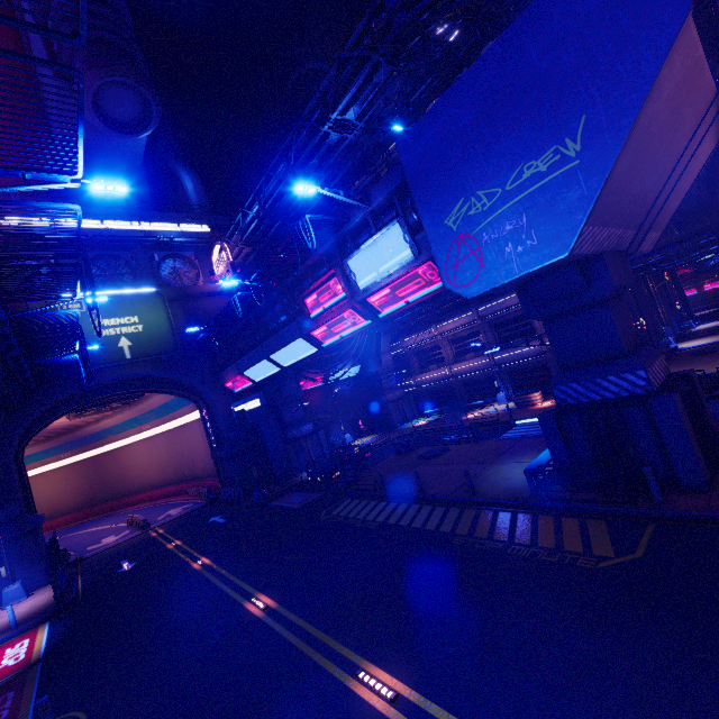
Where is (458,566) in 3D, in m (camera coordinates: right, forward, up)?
(2.93, 10.59, -6.11)

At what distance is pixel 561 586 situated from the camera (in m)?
8.49

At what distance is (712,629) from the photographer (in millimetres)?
6336

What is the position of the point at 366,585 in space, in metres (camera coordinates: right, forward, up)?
(0.23, 11.15, -7.02)

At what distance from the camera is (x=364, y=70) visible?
18.9 meters

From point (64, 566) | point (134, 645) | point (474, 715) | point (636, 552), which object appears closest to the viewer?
point (474, 715)

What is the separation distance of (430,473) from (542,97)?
1656 centimetres

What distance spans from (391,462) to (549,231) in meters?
18.7

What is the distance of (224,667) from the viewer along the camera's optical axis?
9484mm

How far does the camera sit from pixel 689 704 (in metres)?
5.33

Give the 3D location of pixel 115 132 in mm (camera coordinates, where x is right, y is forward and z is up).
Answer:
(-20635, 30359, 19212)

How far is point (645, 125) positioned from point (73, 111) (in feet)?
40.6

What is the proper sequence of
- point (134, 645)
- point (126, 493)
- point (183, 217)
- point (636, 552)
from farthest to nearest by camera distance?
point (126, 493) > point (183, 217) > point (134, 645) > point (636, 552)

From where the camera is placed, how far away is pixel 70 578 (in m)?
21.9

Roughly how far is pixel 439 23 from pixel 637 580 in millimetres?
24096

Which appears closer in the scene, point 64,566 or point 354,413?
point 64,566

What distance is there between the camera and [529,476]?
12.8 meters

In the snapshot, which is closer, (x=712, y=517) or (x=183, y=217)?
(x=712, y=517)

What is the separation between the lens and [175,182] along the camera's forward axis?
42750 mm

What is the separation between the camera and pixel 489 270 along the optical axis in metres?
11.0

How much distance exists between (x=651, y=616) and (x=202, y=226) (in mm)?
39268

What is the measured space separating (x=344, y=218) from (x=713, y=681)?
1554 centimetres

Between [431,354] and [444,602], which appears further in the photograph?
[431,354]
